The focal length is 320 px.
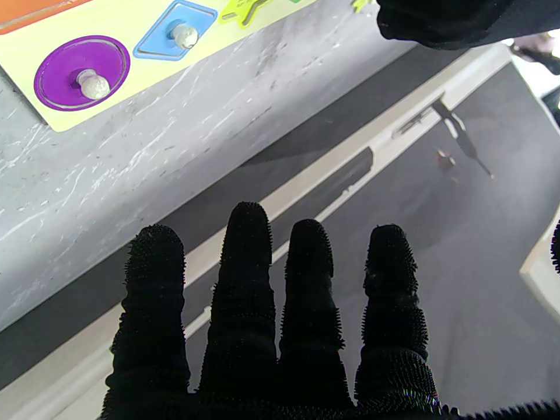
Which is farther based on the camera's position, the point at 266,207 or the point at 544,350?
the point at 544,350

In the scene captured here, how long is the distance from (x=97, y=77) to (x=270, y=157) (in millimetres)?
430

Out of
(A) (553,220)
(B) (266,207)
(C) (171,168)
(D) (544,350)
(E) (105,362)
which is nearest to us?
(C) (171,168)

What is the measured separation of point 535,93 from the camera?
37.03 inches

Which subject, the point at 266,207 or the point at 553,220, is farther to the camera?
the point at 553,220

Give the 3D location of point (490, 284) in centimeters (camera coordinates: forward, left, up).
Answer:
(70.0, -49.2, -17.5)

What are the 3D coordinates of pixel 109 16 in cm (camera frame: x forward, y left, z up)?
(15.4, 7.8, 8.9)

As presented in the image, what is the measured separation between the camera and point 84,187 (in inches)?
10.83

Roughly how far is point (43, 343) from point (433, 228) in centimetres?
69.9

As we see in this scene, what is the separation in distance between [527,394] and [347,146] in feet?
2.233

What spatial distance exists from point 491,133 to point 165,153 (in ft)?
2.830

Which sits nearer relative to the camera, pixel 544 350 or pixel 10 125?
pixel 10 125

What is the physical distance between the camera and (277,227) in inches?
22.44

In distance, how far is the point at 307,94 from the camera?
1.648 ft

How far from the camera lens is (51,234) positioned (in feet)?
0.985

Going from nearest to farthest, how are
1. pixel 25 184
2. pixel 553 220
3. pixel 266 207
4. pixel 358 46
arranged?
pixel 25 184 < pixel 358 46 < pixel 266 207 < pixel 553 220

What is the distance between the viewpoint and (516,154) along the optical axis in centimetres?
83.7

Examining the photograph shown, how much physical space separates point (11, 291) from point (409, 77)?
0.834 metres

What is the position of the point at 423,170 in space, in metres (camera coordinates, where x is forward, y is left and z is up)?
(0.714, -0.333, 0.091)

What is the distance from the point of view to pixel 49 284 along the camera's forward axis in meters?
0.391

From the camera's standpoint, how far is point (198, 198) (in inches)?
20.89

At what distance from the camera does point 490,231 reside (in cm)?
74.1

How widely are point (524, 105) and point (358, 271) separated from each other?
792mm
